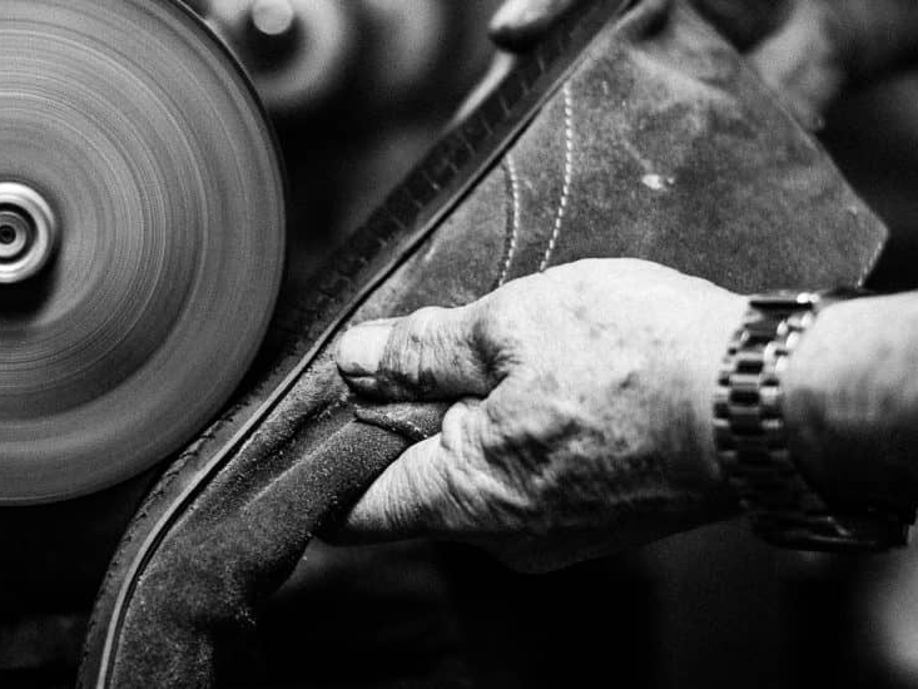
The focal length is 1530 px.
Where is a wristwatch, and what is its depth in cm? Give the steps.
Position in the image: (769, 439)
Opposite edges: (749, 301), (822, 549)
Size in the image = sqrt((822 - 749)^2 + (549 - 301)^2) = 259 px
True size: about 6.5 cm
Distance = focal length * true size / size in the image = 1530 * 6.5 / 259 = 38.4 cm
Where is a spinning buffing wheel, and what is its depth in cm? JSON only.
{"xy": [8, 221], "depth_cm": 44.7}
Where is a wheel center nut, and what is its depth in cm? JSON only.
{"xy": [6, 232], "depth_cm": 44.8}
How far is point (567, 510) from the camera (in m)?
0.415
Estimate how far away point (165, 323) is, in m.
0.462
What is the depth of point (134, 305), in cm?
45.9
